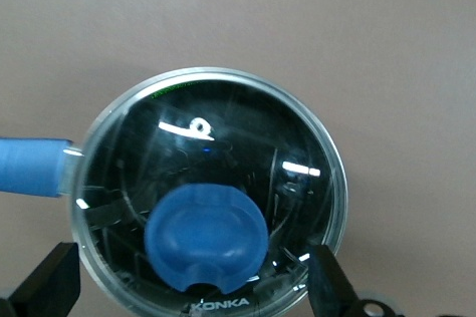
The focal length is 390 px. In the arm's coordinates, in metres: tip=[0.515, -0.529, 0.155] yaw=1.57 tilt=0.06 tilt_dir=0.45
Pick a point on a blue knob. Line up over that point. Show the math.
Blue knob: pixel (205, 235)
Spot straight below the gripper: (197, 229)
Gap right in the image ≈ 0.003 m
Gap up in the image ≈ -0.003 m
Image right, in the arm's axes = (cos(yaw), sin(yaw)) = (cos(1.57), sin(1.57)) = (0.001, 1.000)
Image up, in the arm's axes = (-sin(yaw), cos(yaw)) = (-1.000, 0.001)
Move = gap right × image right + gap up × image up = 0.003 × (0.001, 1.000) + (-0.003) × (-1.000, 0.001) = (0.003, 0.003) m
Goal = tip + move = (0.515, -0.529) + (0.003, 0.003) = (0.518, -0.526) m
Length of the move = √(0.003² + 0.003²) = 0.004 m
Lined up to begin with (within 0.02 m)? 0.004 < 0.02, so yes
